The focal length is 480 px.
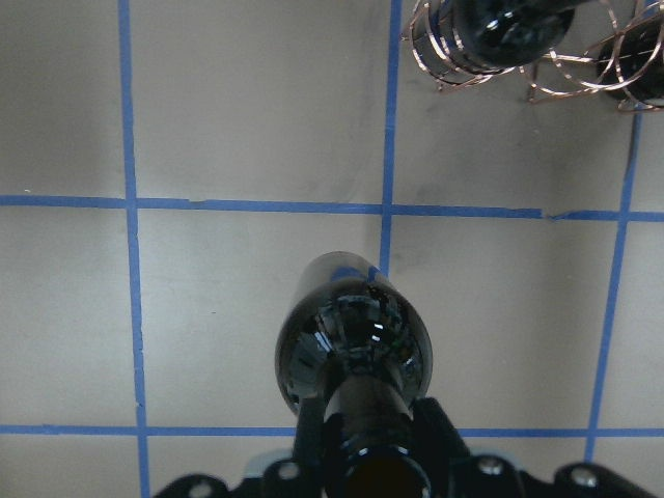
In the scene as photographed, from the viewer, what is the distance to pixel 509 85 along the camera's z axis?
447 mm

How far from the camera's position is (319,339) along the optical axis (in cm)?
20.2

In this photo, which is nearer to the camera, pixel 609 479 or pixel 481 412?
pixel 609 479

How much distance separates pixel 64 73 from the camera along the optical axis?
0.430 metres

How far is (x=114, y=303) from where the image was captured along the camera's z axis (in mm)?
473

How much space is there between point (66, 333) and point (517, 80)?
1.642 ft

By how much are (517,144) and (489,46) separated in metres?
0.185

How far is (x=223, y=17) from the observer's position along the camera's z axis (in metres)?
0.426

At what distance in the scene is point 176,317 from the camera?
47.8 cm

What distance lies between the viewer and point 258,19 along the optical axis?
16.84 inches

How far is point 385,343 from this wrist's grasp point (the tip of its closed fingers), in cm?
4.5

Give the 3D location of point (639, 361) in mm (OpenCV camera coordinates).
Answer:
(320, 123, 507)

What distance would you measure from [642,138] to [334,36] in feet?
1.020

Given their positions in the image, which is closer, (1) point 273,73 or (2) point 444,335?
(1) point 273,73

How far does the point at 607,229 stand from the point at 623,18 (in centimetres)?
19.8

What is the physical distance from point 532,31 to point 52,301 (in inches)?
18.64

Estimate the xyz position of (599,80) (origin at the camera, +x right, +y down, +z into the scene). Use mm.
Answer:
(231, -147, 424)

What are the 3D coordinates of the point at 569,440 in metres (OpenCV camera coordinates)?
(0.252, 0.213, 0.522)

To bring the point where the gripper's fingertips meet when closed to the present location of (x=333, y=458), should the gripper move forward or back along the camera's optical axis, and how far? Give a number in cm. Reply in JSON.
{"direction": "back", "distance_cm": 3.3}

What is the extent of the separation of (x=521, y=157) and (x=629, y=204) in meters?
0.122

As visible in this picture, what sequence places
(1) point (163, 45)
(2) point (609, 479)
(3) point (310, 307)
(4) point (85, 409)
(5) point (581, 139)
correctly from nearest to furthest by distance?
(2) point (609, 479) < (3) point (310, 307) < (1) point (163, 45) < (5) point (581, 139) < (4) point (85, 409)

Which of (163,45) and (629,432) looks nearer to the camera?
(163,45)

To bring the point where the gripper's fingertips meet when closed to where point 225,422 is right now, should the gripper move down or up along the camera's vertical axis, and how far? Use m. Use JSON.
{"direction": "down", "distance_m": 0.125}

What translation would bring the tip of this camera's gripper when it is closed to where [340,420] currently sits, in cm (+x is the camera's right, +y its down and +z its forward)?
(-1.0, -0.8, -1.8)

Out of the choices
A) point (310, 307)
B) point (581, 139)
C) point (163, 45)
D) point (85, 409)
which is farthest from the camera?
point (85, 409)

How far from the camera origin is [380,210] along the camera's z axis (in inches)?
18.31

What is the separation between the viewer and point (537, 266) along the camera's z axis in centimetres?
48.2
